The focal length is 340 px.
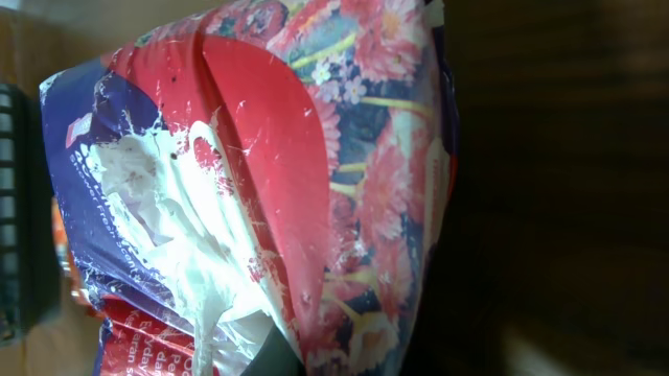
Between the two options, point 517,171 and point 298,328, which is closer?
point 298,328

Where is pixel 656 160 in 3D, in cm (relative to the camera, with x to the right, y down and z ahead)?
(6.7, -0.5, 7.0)

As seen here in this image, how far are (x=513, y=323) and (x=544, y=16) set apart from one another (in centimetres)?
7.8

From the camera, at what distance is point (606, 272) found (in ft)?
0.249

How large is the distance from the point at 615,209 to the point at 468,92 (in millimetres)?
44

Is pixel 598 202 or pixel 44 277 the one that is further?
pixel 44 277

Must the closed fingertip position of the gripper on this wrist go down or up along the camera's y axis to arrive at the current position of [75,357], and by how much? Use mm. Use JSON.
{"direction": "down", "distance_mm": 182}

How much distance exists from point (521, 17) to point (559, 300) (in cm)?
7.1

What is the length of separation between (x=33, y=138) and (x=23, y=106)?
1.62 inches

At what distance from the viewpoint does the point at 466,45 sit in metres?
0.094

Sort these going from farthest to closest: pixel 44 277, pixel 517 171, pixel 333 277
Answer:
1. pixel 44 277
2. pixel 517 171
3. pixel 333 277

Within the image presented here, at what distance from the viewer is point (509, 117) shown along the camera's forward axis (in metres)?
0.088

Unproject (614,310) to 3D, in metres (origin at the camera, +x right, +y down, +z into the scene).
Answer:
(0.063, 0.028, 0.075)

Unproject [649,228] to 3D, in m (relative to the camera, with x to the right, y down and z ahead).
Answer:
(0.067, 0.009, 0.071)

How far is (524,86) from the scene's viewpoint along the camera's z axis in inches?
3.35

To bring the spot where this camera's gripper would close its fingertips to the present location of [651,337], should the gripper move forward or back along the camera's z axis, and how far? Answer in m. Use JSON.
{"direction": "back", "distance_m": 0.023}

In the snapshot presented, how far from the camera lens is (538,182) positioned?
8.4 centimetres

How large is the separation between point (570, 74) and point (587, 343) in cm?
6.3

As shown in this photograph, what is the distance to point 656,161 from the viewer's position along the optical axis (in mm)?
70

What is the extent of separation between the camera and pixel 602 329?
0.252 feet

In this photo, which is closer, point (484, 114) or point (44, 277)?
point (484, 114)

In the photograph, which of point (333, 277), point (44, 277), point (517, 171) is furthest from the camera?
point (44, 277)

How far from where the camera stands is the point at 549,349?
0.084m

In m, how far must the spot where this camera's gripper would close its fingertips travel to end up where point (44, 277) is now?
0.544

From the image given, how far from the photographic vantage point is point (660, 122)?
0.069 meters

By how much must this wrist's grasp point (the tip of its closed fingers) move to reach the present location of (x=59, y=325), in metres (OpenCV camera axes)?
(-0.395, 0.167, 0.392)
